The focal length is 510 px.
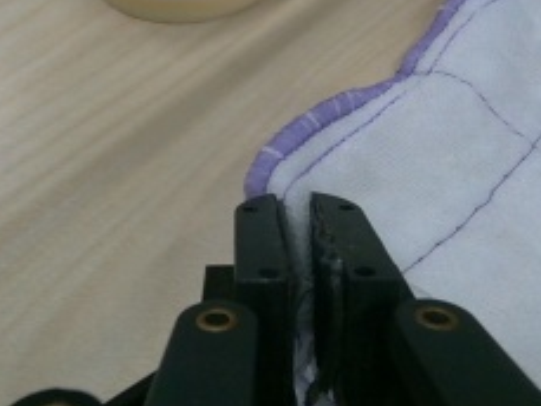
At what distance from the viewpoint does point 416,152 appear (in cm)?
11.4

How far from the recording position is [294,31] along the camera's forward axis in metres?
0.152

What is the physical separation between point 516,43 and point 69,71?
0.407ft

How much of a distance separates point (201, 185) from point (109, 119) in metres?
0.034

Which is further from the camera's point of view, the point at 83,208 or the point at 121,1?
the point at 121,1

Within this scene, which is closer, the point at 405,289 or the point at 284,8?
the point at 405,289

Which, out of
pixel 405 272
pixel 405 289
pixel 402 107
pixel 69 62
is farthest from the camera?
pixel 69 62

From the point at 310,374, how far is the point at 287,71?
0.287ft

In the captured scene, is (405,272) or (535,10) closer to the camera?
(405,272)

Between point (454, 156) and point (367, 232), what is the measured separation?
0.134 ft

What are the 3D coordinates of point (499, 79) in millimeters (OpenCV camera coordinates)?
(57, -31, 130)

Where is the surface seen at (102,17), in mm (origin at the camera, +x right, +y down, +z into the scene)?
(-52, -57, 156)

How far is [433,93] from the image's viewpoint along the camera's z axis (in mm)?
123

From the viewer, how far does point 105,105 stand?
13.8 centimetres

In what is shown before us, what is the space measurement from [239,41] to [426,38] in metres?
0.052

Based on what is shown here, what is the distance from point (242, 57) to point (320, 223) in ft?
0.241

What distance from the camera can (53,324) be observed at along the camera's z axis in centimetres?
10.9

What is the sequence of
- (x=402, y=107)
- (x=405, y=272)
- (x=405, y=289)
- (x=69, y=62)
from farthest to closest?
(x=69, y=62)
(x=402, y=107)
(x=405, y=272)
(x=405, y=289)

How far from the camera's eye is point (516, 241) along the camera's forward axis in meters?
0.102

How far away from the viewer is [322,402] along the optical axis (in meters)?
0.084

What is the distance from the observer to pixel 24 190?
0.411 ft

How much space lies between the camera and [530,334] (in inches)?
3.70

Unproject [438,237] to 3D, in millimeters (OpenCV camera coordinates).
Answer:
(33, 7, 103)
